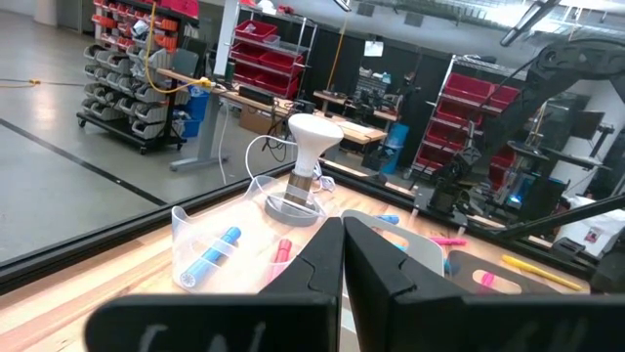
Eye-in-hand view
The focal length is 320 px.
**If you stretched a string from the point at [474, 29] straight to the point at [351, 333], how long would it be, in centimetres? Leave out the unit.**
486.2

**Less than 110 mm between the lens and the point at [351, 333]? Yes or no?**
No

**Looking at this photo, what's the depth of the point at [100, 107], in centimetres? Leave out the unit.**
314.4

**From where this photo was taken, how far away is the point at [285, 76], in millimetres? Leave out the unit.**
4448

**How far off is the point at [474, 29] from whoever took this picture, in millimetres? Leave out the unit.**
4131

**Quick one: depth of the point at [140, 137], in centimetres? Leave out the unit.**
294.1

